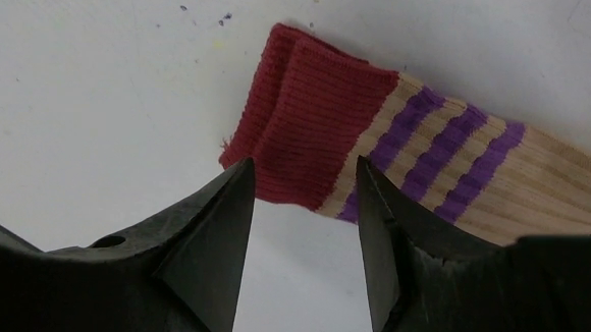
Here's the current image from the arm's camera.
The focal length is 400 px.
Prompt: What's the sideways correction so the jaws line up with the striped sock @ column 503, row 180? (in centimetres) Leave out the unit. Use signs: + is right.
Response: 8.6

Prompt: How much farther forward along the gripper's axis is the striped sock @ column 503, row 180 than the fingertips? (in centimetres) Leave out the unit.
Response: 1.0

